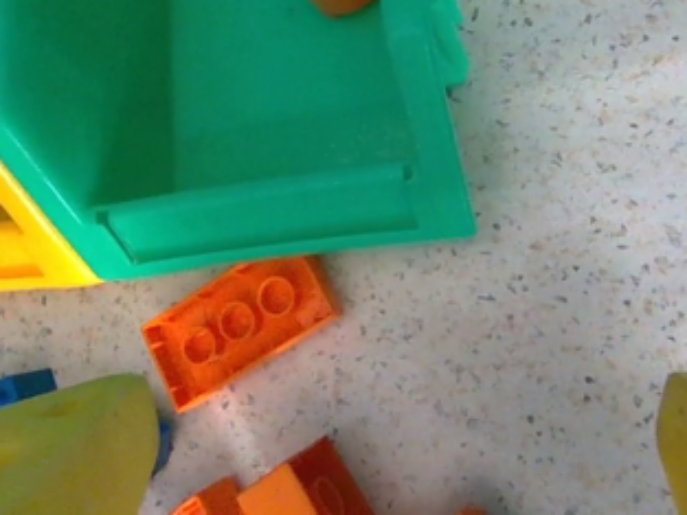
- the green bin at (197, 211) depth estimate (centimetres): 18.4
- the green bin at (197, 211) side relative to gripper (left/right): left
